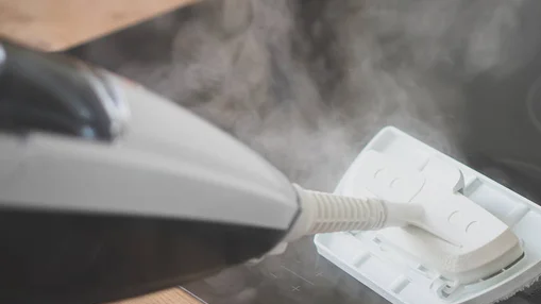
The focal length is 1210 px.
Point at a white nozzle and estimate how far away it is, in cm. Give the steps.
Location: (348, 214)
Opposite edges: (299, 216), (422, 213)
Apparent size = sqrt((422 - 299)**2 + (216 - 213)**2) = 123 px
True size ~ 8.5 cm
Depth = focal length * true size / apparent size = 1210 * 8.5 / 123 = 83.6 cm
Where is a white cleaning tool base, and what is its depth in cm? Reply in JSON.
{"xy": [446, 234], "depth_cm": 91.7}
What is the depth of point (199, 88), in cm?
111.5
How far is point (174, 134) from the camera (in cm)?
72.5
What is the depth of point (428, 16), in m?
1.286
